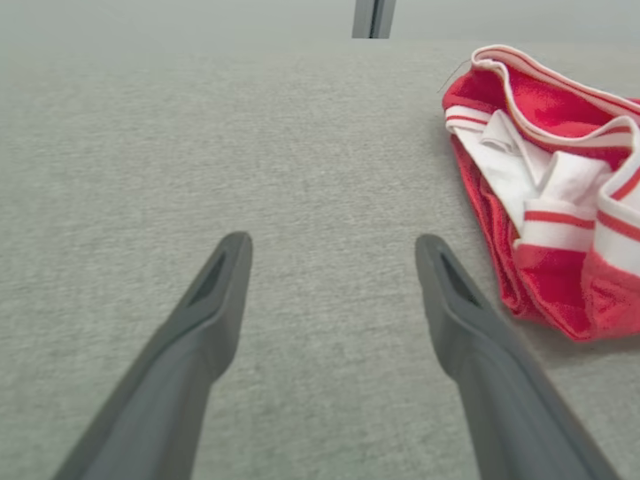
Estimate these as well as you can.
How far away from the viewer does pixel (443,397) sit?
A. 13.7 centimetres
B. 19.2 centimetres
A
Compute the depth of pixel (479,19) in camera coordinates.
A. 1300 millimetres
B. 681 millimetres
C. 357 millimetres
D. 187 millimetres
B
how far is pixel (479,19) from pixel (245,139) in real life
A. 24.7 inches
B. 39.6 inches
A
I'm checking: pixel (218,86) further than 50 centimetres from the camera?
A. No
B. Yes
A
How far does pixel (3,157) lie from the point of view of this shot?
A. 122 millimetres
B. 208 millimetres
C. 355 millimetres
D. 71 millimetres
B
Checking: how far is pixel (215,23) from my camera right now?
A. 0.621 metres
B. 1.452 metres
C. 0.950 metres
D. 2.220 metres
A
